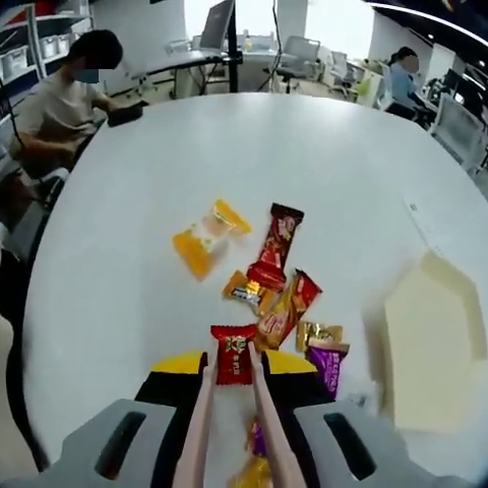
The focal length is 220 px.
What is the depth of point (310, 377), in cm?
7.2
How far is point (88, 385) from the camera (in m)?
0.140
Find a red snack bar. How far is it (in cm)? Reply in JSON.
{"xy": [265, 271], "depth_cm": 19.6}
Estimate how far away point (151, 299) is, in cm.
19.0
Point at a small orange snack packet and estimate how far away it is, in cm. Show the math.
Position in the image: (202, 244)
Edge pixels: (184, 262), (234, 211)
Apparent size = √((234 - 184)² + (262 - 211)²) = 71 px
True size ≈ 7.1 cm
Depth = focal length · true size / apparent size = 220 · 7.1 / 71 = 22.0 cm
